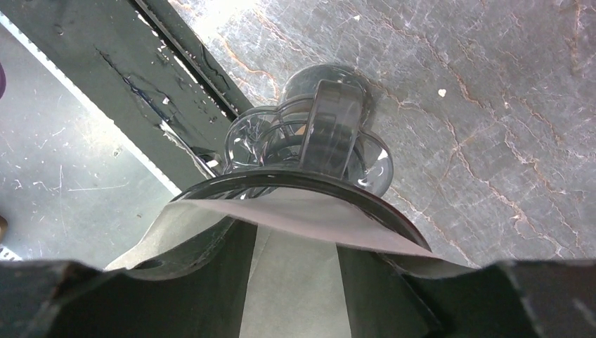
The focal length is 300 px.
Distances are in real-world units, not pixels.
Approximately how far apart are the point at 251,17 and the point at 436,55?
16.2 centimetres

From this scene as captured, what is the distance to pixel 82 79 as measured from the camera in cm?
31.7

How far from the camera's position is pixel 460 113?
0.271 m

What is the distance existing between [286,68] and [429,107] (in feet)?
0.442

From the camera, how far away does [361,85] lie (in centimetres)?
27.5

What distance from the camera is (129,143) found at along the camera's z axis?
13.64 inches

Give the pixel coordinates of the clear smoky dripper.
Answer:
[309,141]

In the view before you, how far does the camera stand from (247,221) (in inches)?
5.11

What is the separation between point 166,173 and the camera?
35.4cm

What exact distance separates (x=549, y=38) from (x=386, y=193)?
0.186 m

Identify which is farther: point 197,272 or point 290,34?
point 290,34

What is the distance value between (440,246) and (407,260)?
1.012ft

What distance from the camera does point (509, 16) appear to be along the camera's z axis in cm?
23.1

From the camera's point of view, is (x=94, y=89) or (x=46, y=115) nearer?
(x=94, y=89)

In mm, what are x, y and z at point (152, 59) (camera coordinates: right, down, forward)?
(-143, -108, 297)

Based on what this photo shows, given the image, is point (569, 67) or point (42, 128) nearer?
point (569, 67)

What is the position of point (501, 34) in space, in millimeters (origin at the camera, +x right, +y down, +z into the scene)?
(162, -107, 237)

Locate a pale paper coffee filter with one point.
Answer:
(309, 218)

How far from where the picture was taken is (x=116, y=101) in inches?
12.67
